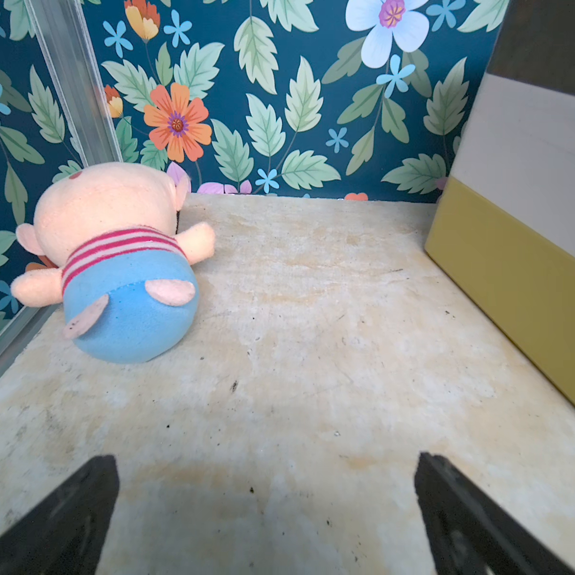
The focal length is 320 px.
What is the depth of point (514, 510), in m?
0.165
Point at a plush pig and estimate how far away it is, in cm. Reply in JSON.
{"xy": [122, 282], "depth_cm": 19.2}
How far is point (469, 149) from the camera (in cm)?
25.2
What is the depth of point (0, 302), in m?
0.328
